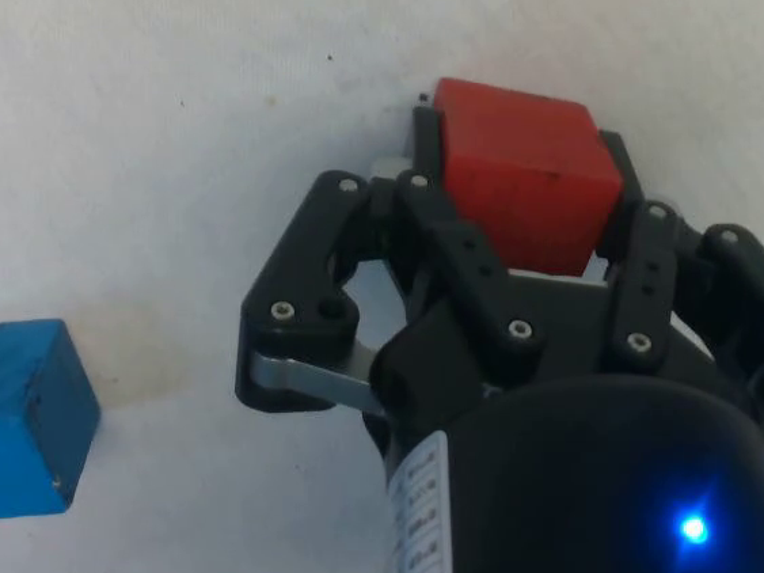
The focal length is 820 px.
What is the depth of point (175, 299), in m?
0.303
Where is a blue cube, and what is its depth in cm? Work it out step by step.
Location: (26, 413)
Endpoints: (39, 321), (39, 515)
Size in the image = 515 − 321 = 194 px
True size ≈ 6.8 cm
Distance from the camera = focal length × true size / size in the image = 820 × 6.8 / 194 = 28.7 cm
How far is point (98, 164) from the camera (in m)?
0.269
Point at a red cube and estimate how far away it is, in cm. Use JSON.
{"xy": [524, 190], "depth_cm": 20.8}
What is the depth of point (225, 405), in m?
0.336
